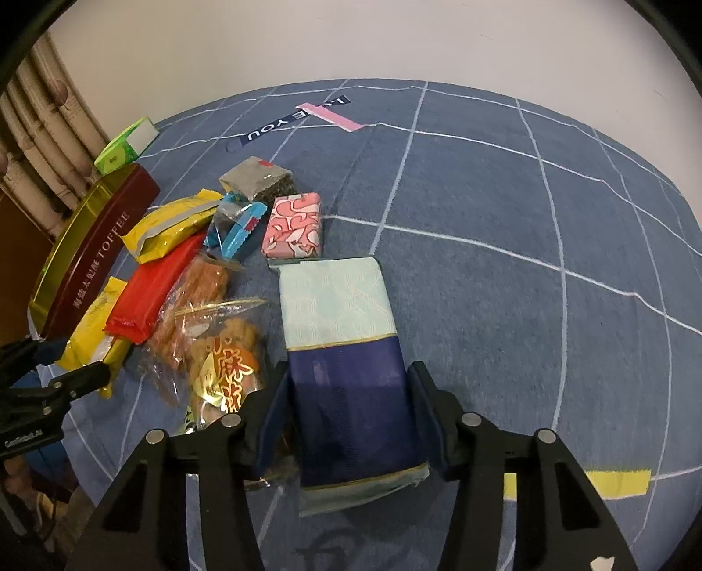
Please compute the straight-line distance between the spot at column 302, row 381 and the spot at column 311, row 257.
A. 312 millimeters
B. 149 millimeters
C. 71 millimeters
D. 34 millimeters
C
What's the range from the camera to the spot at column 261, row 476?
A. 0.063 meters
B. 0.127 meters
A
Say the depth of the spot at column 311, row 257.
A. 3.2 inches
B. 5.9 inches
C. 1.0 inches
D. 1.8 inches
B
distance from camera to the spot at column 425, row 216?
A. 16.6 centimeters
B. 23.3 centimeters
A
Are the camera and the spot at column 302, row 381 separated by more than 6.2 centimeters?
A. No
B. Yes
B
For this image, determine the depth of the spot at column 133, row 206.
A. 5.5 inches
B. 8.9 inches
B
